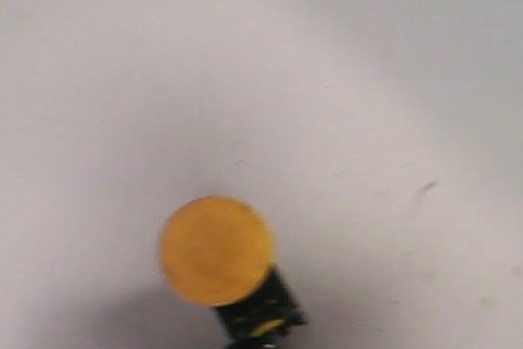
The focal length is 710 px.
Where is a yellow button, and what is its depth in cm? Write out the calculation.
Pixel: (217, 242)
Opposite edges: (165, 276), (267, 225)
Size in the image = √((267 − 165)² + (276 − 225)²) = 114 px
Physical size ≈ 3.4 cm
Depth = focal length × physical size / size in the image = 710 × 3.4 / 114 = 21.2 cm
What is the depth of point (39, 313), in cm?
28.7
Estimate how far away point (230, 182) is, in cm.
29.7
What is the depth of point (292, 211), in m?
0.293
